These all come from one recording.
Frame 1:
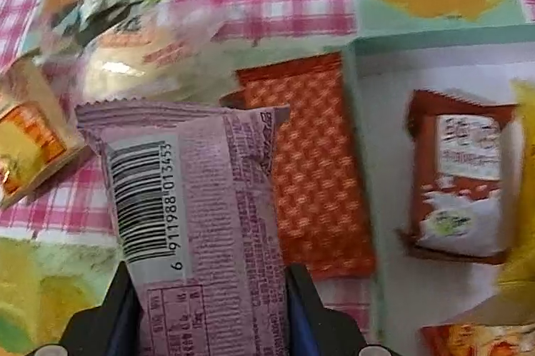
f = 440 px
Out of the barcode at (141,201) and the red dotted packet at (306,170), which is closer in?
The barcode
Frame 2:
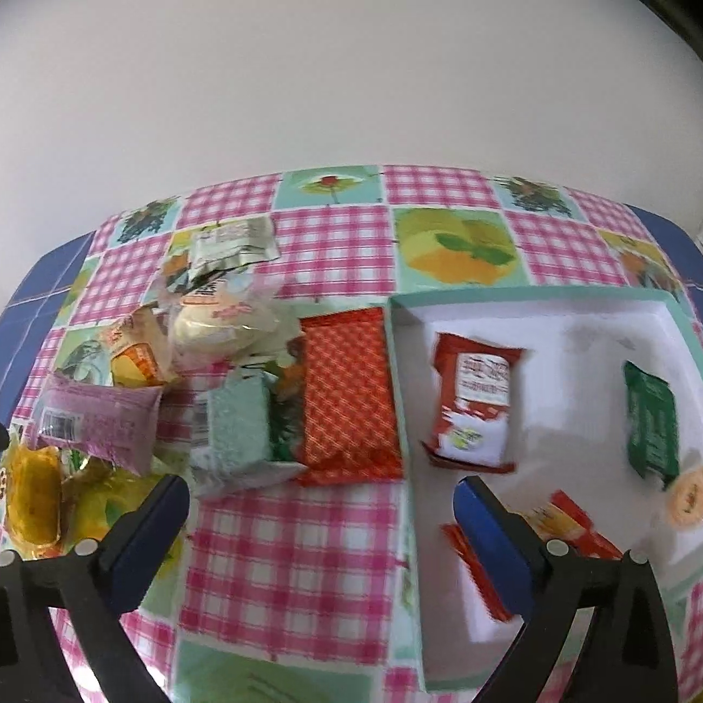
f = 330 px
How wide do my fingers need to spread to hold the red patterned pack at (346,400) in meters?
0.053 m
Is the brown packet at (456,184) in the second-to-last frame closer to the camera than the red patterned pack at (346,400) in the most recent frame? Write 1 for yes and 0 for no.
1
